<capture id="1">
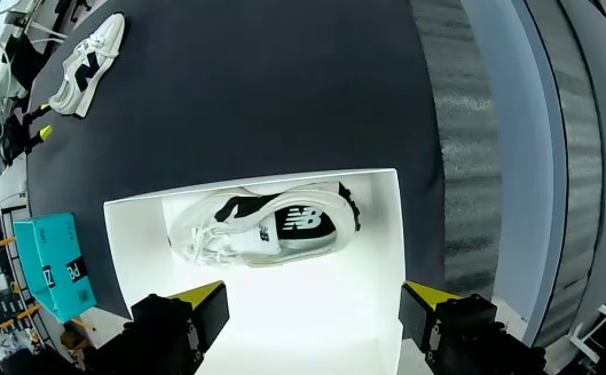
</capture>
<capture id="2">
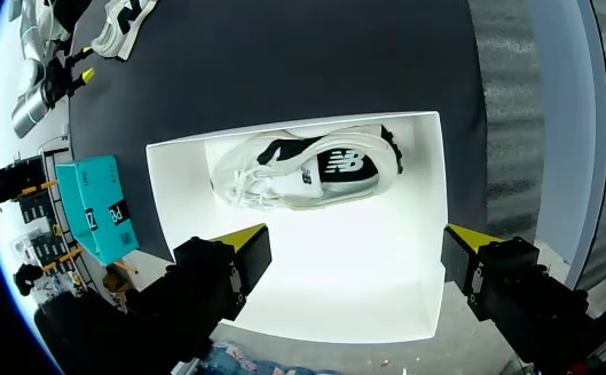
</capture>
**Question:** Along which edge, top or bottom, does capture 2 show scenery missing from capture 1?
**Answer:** bottom

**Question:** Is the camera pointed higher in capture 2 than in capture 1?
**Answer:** no

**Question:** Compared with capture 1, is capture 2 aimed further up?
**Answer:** no

